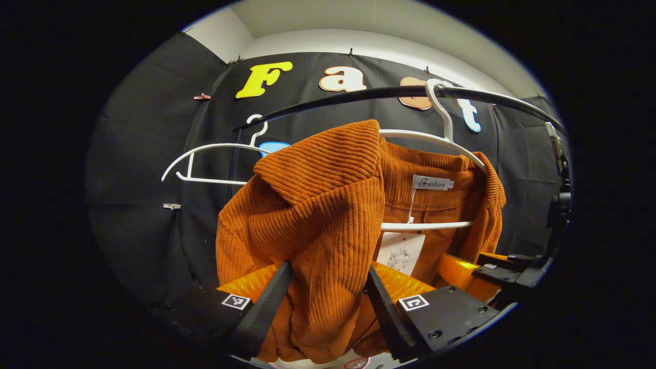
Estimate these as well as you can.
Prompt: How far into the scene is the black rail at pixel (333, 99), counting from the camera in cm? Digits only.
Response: 21.3

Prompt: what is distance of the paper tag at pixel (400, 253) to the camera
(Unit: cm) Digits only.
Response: 13.5

